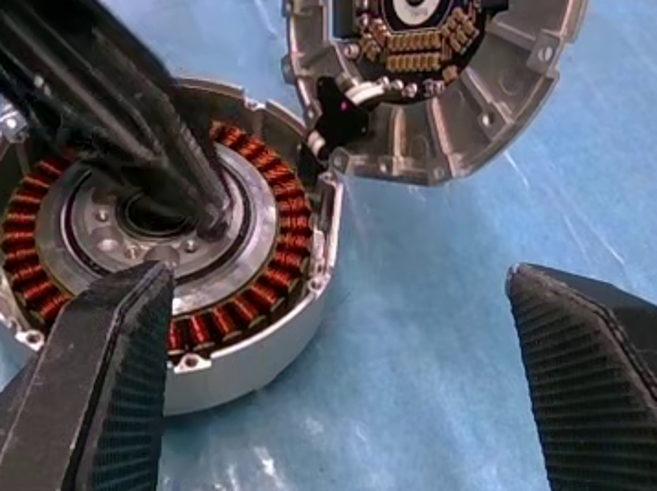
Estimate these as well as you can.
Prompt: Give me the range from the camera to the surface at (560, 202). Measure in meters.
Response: Around 0.238 m.

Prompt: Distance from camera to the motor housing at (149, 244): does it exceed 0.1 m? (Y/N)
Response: Y.

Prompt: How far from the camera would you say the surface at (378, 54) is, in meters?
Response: Around 0.180 m.

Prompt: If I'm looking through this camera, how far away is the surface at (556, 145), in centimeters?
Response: Around 25.4 cm.

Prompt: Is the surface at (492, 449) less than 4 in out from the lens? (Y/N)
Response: N.

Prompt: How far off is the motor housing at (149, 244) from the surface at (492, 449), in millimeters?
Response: Around 97 mm.

